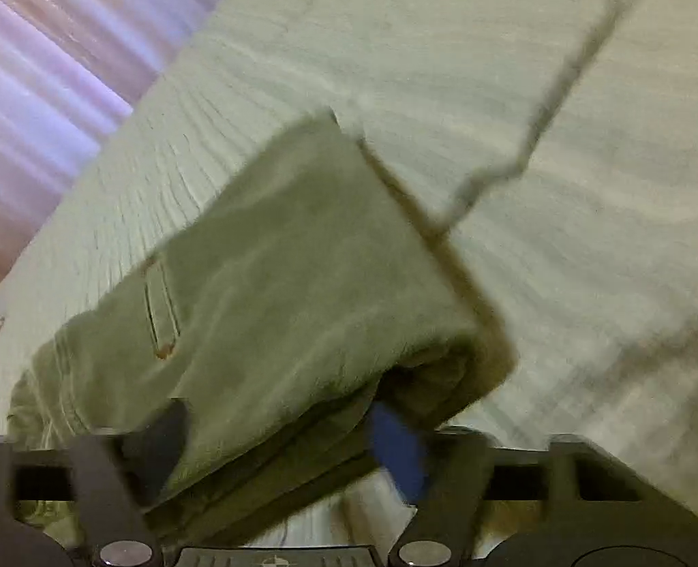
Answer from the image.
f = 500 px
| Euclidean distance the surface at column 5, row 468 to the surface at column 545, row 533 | 9 centimetres. |
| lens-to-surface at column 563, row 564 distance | 5 centimetres. |
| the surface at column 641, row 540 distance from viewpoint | 6 centimetres. |
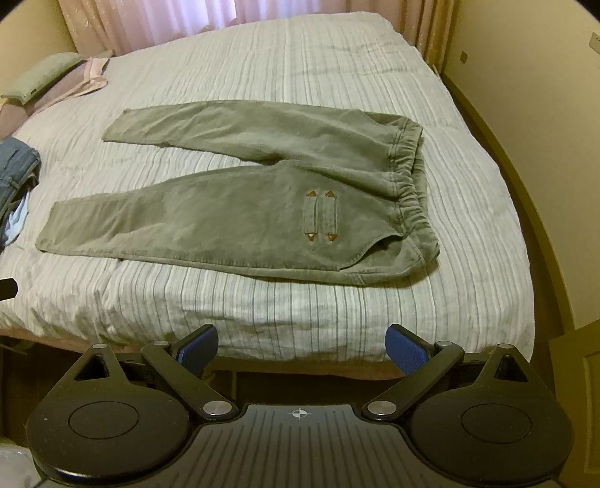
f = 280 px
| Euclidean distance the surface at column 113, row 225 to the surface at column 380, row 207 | 50 centimetres. |
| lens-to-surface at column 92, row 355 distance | 7 centimetres. |
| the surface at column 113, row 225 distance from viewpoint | 46 centimetres. |
